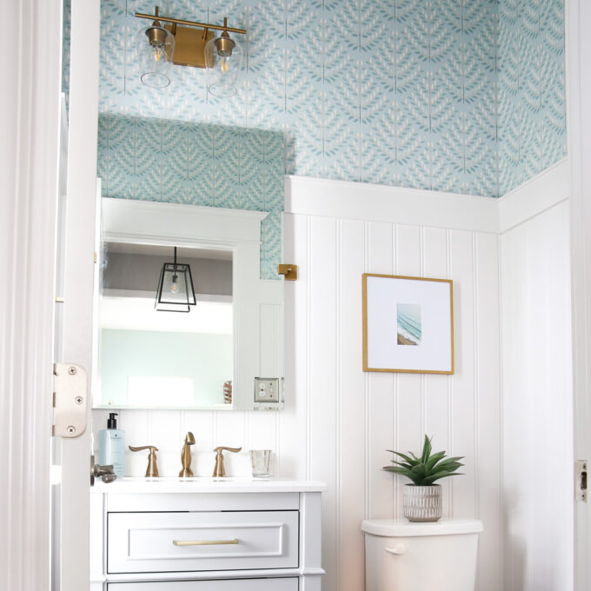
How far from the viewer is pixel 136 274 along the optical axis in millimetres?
2574

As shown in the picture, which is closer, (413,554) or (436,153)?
(413,554)

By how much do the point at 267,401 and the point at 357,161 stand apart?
98 centimetres

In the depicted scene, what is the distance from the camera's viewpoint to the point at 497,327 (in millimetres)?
2980

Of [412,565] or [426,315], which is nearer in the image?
[412,565]

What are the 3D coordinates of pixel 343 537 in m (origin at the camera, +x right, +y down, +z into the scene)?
(0.17, 0.85, 2.69)

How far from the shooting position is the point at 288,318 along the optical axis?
9.02 feet

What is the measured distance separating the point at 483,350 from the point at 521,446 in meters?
0.38

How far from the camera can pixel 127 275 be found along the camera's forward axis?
8.43 ft

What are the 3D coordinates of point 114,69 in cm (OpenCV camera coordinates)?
(-65, -81, 274)

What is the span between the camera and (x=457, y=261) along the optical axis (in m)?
2.97

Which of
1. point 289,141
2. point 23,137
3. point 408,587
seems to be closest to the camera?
point 23,137

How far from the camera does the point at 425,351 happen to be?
2.87m

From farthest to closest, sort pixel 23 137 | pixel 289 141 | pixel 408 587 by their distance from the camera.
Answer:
pixel 289 141 → pixel 408 587 → pixel 23 137

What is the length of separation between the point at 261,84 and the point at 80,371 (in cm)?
202

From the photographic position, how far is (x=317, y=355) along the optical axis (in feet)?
9.08

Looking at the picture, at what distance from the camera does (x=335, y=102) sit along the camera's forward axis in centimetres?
294

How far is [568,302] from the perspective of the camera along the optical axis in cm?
251

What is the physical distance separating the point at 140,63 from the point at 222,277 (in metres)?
0.83

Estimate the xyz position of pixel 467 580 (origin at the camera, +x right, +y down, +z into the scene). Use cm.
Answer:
(56, 93, 250)

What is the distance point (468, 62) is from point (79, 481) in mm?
2571

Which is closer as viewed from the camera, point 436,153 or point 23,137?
point 23,137

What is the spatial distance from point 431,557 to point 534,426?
0.60 m
